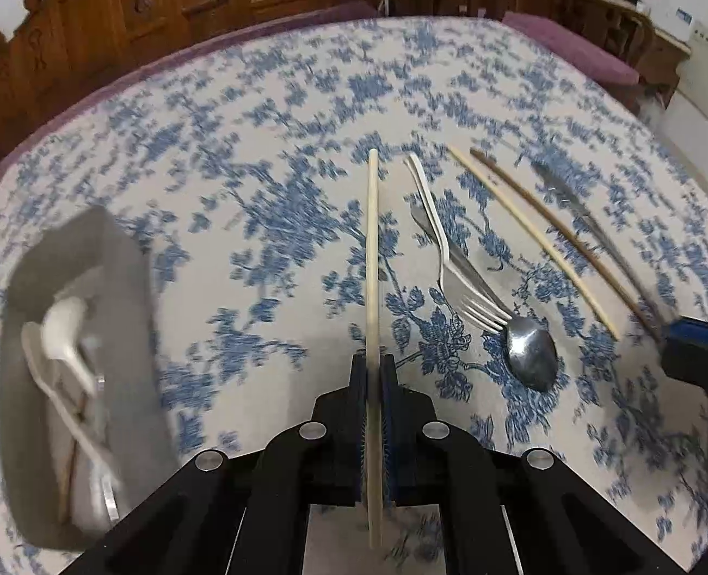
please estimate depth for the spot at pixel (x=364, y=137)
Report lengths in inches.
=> approximately 10.4 inches
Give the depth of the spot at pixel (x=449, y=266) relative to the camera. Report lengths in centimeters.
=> approximately 19.6 centimeters
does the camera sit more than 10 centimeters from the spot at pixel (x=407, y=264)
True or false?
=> true
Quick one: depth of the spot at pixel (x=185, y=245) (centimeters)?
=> approximately 21.8 centimeters
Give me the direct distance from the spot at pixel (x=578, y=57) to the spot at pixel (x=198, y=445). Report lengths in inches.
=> approximately 43.6 inches
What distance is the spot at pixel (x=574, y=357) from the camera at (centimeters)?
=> approximately 16.0 centimeters
